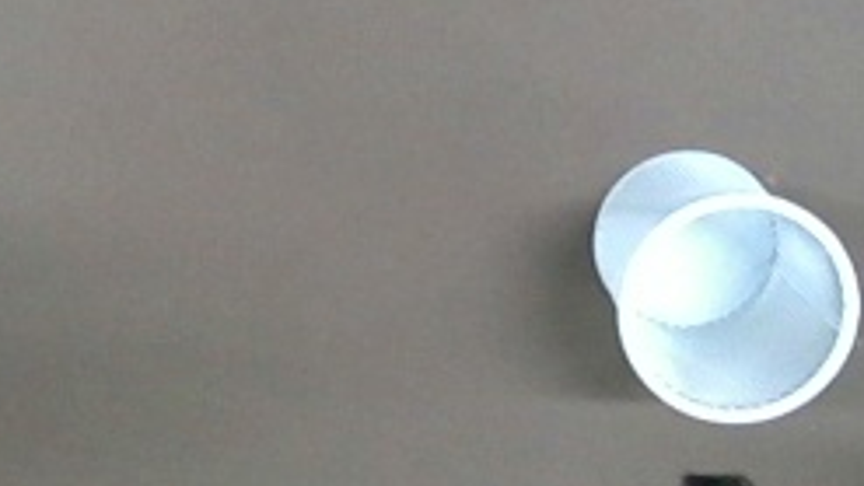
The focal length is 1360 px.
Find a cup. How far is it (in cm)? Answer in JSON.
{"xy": [729, 284], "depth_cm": 59.1}
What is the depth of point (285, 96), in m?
0.60
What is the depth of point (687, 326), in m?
0.58
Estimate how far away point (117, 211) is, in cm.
60.8
